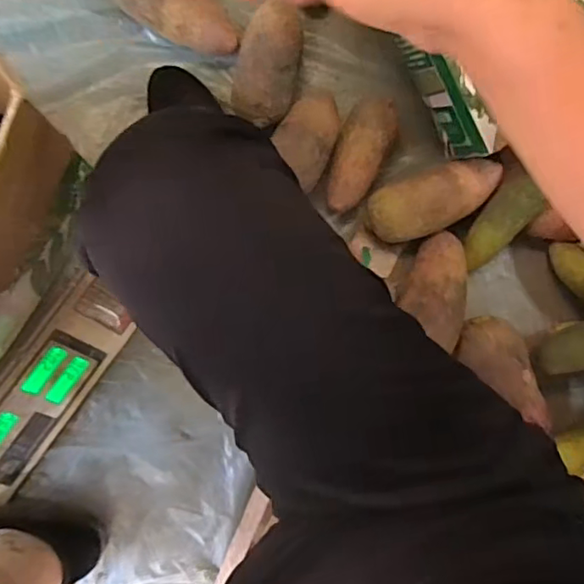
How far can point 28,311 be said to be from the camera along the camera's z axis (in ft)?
1.832

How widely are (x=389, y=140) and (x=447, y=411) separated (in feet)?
1.352

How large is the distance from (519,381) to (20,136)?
0.573 meters

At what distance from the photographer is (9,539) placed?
0.583 m

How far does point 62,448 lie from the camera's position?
2.236 feet

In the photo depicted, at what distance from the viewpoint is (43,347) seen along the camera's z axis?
617 millimetres

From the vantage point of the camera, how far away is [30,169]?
37.9 cm

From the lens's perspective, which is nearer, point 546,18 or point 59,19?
point 546,18

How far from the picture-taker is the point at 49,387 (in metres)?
0.637

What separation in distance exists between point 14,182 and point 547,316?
2.042ft

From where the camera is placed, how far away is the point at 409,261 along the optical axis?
0.734 m

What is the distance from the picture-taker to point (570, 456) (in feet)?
2.295

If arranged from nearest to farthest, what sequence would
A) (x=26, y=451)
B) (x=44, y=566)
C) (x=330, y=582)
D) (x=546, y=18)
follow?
1. (x=546, y=18)
2. (x=330, y=582)
3. (x=44, y=566)
4. (x=26, y=451)

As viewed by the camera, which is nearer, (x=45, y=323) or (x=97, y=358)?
(x=45, y=323)

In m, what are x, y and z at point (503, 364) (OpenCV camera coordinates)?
(0.248, 0.084, 0.652)

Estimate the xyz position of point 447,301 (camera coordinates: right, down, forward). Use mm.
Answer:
(184, 11, 656)

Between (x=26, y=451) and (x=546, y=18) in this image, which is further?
(x=26, y=451)

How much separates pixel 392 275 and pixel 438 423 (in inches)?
15.37

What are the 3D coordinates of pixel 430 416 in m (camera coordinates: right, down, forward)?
(0.090, 0.081, 0.366)

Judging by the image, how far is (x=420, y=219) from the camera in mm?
669

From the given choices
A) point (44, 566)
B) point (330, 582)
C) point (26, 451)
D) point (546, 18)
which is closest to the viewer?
point (546, 18)

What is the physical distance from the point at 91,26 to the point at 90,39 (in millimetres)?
15

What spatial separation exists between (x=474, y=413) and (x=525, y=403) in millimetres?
339
